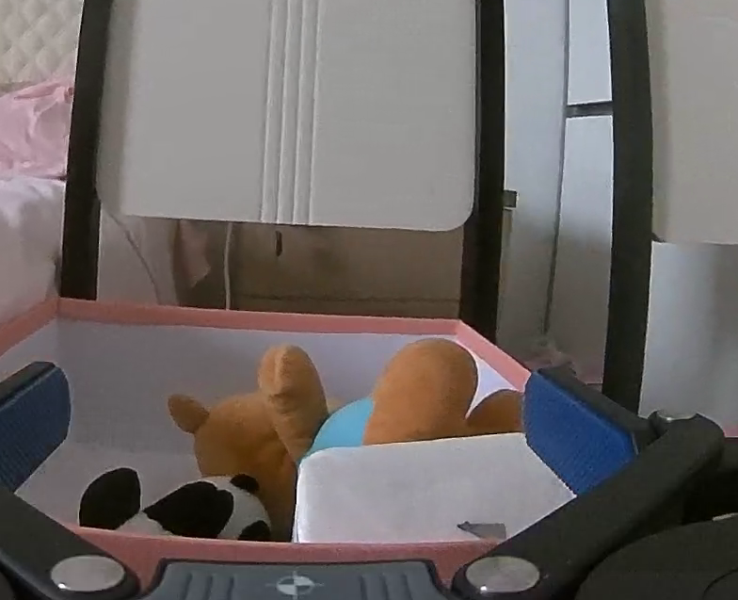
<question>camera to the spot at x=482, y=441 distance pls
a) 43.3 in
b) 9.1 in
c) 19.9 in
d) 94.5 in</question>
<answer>b</answer>
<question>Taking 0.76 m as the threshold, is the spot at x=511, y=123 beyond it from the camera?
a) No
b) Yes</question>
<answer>b</answer>
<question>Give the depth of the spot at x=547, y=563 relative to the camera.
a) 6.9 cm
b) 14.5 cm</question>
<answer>a</answer>
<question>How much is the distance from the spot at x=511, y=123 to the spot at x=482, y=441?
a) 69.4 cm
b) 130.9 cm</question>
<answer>b</answer>
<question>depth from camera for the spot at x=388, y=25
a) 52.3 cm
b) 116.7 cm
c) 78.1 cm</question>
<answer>a</answer>
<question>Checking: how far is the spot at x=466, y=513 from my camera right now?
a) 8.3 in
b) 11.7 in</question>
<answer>a</answer>
